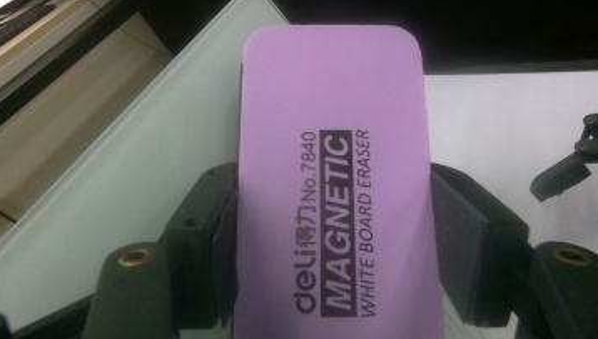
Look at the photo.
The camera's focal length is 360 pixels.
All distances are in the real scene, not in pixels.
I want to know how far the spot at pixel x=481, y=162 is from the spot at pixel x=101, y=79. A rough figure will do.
about 1.34 m
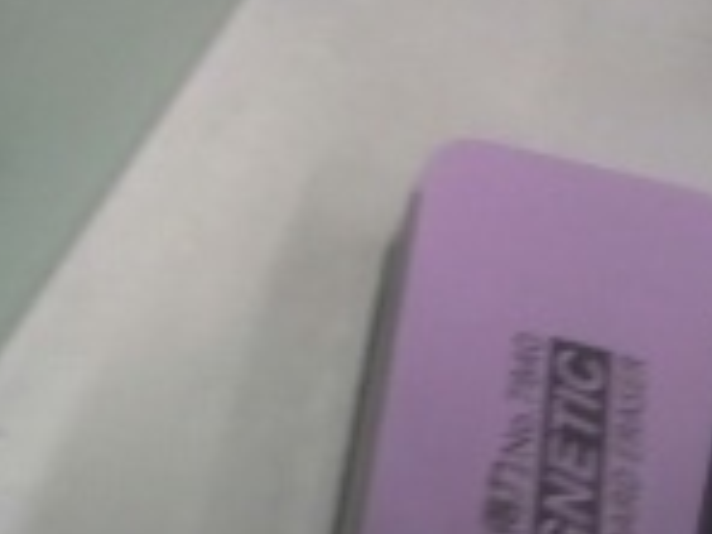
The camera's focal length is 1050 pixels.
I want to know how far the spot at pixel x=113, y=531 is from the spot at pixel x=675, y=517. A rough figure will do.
about 0.08 m
